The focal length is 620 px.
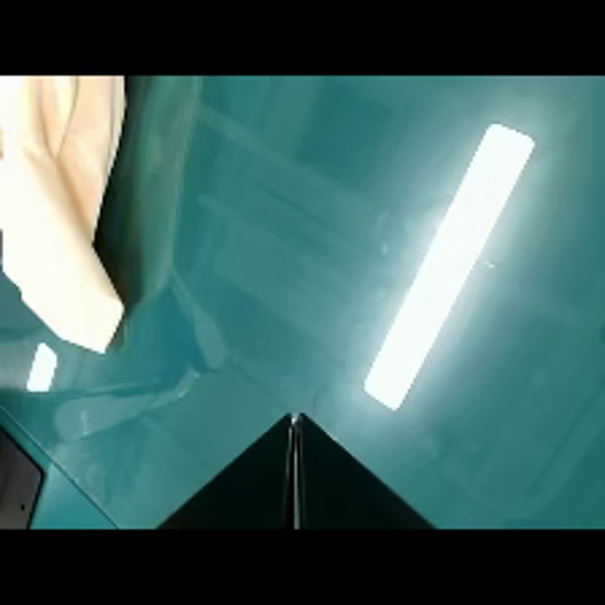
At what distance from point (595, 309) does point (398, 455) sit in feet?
0.510

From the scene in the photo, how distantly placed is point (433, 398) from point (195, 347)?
8.01 inches

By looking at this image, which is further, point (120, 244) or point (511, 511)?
point (120, 244)

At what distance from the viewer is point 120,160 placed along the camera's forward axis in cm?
53.3

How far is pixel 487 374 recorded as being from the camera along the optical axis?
1.247 ft

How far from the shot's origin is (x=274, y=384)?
0.475 m

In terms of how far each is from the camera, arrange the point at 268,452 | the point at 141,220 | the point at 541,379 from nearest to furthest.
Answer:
the point at 268,452 → the point at 541,379 → the point at 141,220

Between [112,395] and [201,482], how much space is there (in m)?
0.124

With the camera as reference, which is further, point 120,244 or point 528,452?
point 120,244

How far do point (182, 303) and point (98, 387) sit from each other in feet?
0.467

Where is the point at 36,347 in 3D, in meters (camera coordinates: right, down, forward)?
(-0.234, 0.011, 0.642)

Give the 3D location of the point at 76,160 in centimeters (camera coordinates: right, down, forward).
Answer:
(-15.3, -14.4, 50.9)

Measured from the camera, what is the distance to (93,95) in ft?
1.619

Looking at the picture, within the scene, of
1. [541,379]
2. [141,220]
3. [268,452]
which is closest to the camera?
[268,452]

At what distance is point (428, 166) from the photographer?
38.1 cm

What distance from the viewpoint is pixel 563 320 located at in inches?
13.84

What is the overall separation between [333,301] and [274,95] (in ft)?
0.493

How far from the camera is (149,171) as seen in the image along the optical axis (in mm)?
515

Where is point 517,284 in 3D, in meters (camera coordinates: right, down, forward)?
(0.149, -0.030, 0.362)

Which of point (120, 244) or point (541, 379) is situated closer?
point (541, 379)

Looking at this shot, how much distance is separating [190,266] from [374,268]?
16.2 cm

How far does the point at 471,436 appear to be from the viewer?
39.3 centimetres

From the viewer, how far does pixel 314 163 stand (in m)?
0.426
